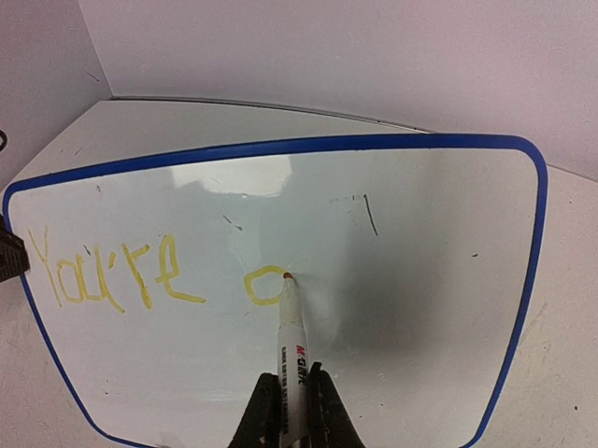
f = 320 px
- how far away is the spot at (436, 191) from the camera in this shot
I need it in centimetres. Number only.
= 11.5
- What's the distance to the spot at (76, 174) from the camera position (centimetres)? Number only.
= 13.3
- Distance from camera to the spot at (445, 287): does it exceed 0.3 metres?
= no
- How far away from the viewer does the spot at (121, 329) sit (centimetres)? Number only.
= 15.7
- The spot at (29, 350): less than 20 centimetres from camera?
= no
